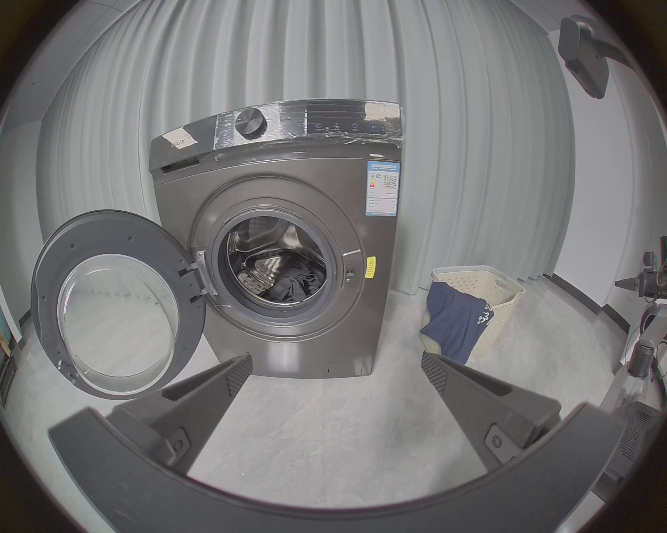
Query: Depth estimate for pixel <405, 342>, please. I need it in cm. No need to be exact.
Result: about 79 centimeters
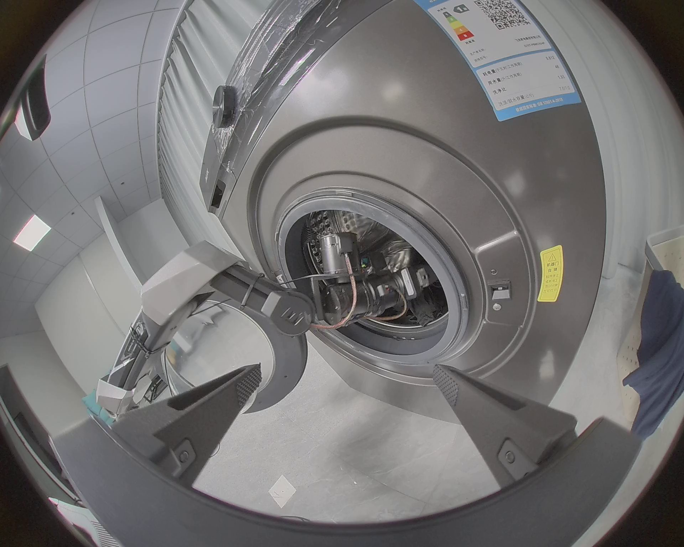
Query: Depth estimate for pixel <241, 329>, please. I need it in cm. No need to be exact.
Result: about 38 centimeters
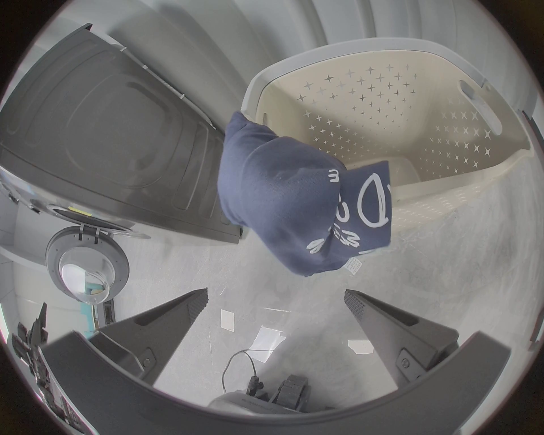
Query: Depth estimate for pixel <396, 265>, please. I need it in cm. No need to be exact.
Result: about 31 centimeters
